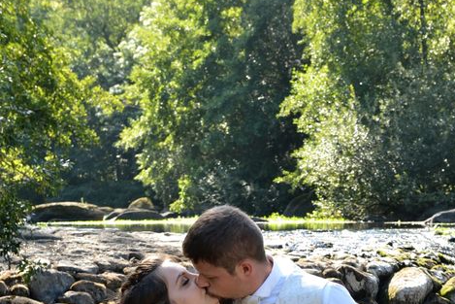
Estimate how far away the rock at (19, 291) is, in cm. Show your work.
Edges: (9, 289), (30, 292)
True size ≈ 22.1 cm
Size in the image = √((30 − 9)² + (292 − 289)²) = 21 px
Focal length ≈ 900 px
Depth = focal length × true size / size in the image = 900 × 22.1 / 21 = 947.1 cm
